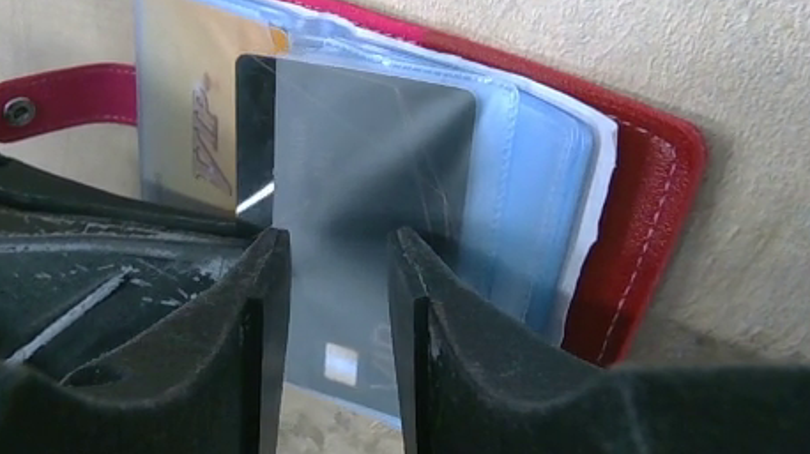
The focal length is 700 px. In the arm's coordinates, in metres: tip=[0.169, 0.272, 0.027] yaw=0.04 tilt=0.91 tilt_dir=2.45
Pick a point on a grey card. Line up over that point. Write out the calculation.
Grey card: pixel (361, 196)
Spot straight below the gripper: (365, 232)
Gap right in the image ≈ -0.001 m
Gap up in the image ≈ 0.008 m
Image right, in the arm's axes = (cos(yaw), sin(yaw)) = (cos(0.04), sin(0.04)) = (0.999, 0.040)
Image up, in the arm's axes = (-sin(yaw), cos(yaw)) = (-0.040, 0.999)
Move = gap right × image right + gap up × image up = -0.001 × (0.999, 0.040) + 0.008 × (-0.040, 0.999) = (-0.001, 0.008) m
Goal = tip + move = (0.169, 0.272) + (-0.001, 0.008) = (0.168, 0.280) m
Distance to move = √((-0.001)² + 0.008²) = 0.008 m
Lined up before moving (within 0.02 m)? 0.008 < 0.02, so yes
